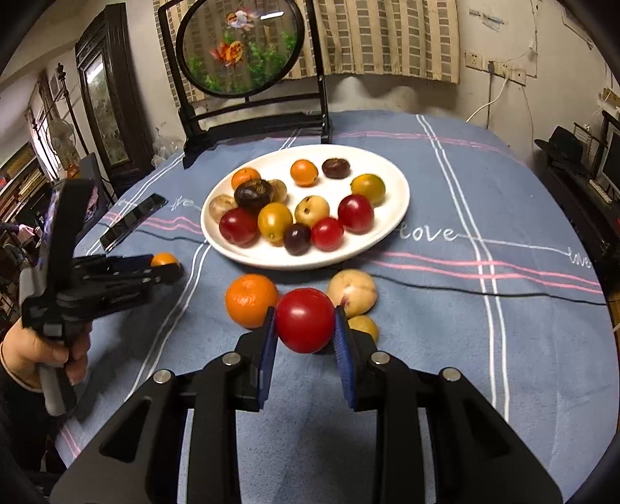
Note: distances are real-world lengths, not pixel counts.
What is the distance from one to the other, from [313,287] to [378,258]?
69 millimetres

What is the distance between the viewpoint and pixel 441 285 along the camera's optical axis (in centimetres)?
18.9

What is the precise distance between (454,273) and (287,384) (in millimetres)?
176

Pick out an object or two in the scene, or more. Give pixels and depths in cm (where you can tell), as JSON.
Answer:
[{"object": "white oval plate", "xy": [391, 217], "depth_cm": 22.9}, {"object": "mandarin", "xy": [251, 299], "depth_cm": 17.7}, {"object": "black stand", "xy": [248, 50]}, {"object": "red tomato", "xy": [305, 325], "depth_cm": 10.3}, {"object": "pale round fruit", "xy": [355, 297], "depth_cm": 17.5}, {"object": "small yellow fruit", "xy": [364, 327]}]

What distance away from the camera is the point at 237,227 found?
236 mm

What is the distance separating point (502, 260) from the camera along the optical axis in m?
0.18

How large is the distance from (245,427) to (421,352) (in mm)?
142

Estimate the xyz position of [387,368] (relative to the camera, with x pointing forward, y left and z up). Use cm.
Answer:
(6.8, -2.6, -3.8)

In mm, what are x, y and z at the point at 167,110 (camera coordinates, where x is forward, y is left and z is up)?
(1132, 889, 914)

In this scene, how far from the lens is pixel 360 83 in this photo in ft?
2.79

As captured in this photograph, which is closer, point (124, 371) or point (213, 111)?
point (124, 371)

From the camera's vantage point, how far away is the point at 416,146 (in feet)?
1.21

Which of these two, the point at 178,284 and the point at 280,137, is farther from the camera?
the point at 280,137

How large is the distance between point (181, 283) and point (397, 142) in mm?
421

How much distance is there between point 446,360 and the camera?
14.6 cm

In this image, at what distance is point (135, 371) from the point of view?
16.9 centimetres

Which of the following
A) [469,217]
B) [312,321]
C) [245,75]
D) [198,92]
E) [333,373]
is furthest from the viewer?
[198,92]

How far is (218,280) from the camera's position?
0.23 metres
